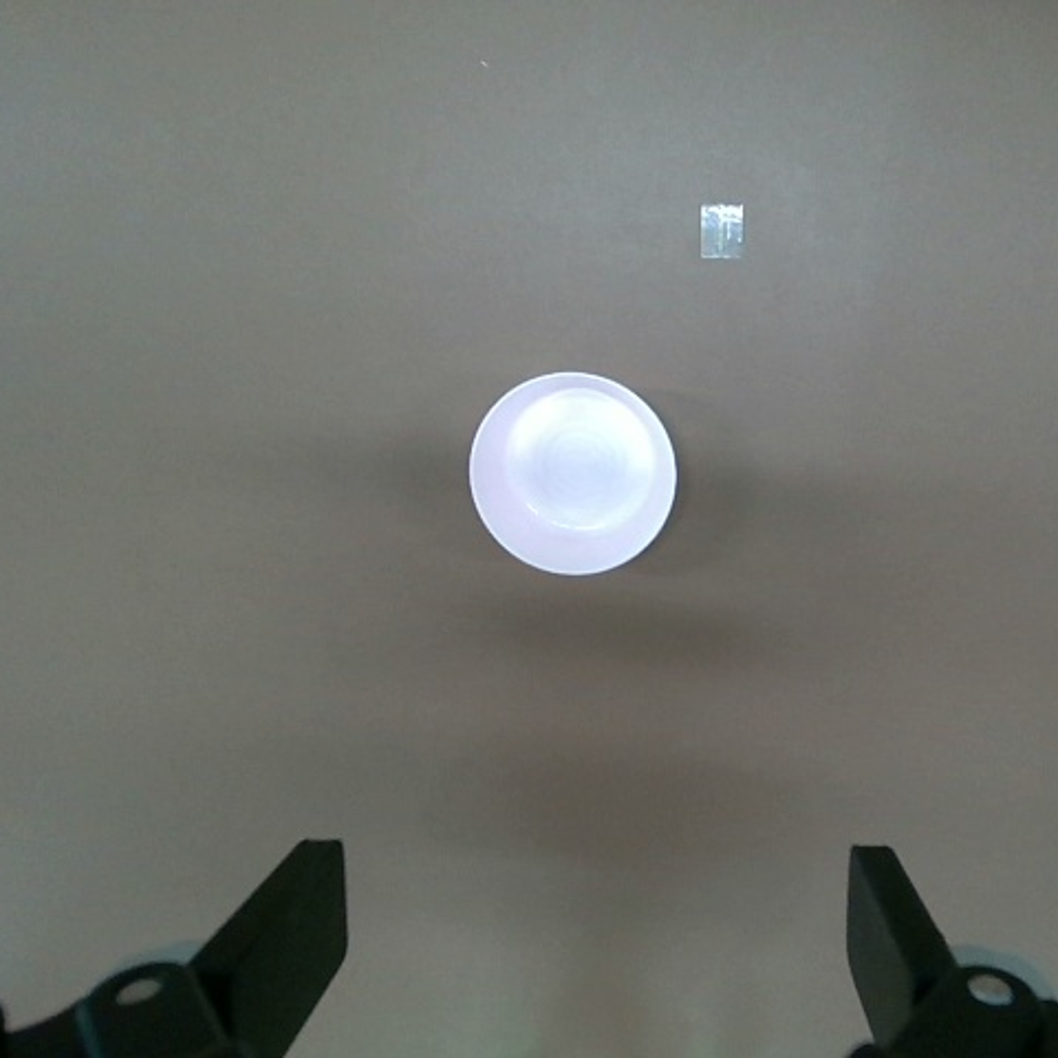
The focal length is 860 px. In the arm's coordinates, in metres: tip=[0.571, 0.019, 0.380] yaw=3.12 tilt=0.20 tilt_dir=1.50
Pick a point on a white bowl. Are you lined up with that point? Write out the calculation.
White bowl: at (571, 452)
Where the gripper would land: (643, 463)
Offset right in the image ≈ -0.044 m
Offset up in the image ≈ 0.007 m
Image right, in the arm's axes = (cos(yaw), sin(yaw)) = (cos(3.12), sin(3.12)) = (-1.000, 0.022)
Image up, in the arm's axes = (-sin(yaw), cos(yaw)) = (-0.022, -1.000)
Move = offset right × image right + offset up × image up = -0.044 × (-1.000, 0.022) + 0.007 × (-0.022, -1.000) = (0.044, -0.008) m
Goal = tip + move = (0.571, 0.019) + (0.044, -0.008) = (0.615, 0.011) m
Length of the move = √(0.044² + (-0.008)²) = 0.045 m
Lined up (within 0.02 m)? 0.045 ≥ 0.02, so no
